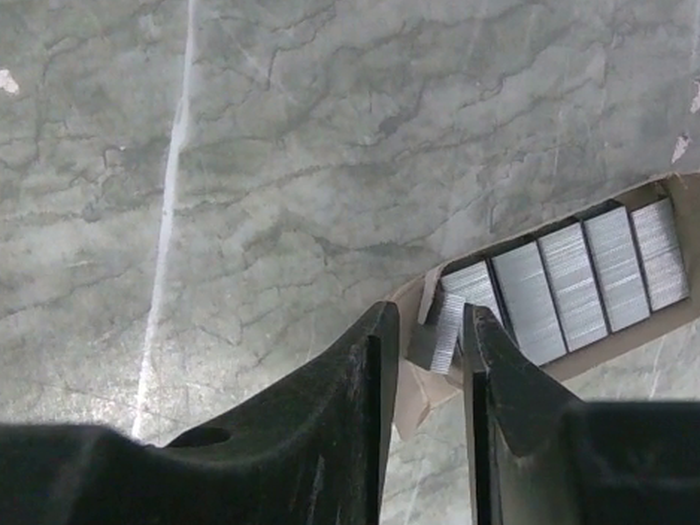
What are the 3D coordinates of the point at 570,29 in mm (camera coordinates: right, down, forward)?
(55, -58, 153)

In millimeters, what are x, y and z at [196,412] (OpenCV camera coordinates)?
(-37, 37, 170)

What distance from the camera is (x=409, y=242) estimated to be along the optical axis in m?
0.164

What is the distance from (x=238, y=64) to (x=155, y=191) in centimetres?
3.4

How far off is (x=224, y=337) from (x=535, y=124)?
0.094m

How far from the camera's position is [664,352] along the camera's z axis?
183mm

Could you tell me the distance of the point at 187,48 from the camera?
14.5 centimetres

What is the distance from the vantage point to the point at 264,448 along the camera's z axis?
0.074m

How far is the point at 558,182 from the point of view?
6.46 inches

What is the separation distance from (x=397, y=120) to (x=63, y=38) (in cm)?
7.2

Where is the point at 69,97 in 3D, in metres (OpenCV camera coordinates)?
(-0.058, -0.035, 0.146)

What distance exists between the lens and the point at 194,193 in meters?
0.154

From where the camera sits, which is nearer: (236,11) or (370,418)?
(370,418)

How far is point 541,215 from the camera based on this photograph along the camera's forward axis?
0.544 ft

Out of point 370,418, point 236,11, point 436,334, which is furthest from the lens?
point 436,334

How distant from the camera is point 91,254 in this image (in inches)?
6.13

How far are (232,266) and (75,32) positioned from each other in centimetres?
5.9

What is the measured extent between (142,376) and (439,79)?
0.101 meters

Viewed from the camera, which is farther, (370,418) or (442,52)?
(442,52)

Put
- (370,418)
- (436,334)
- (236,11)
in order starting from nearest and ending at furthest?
(370,418), (236,11), (436,334)

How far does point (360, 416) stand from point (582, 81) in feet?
0.345

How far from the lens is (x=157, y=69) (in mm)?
146

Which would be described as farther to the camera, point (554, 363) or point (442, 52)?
point (554, 363)
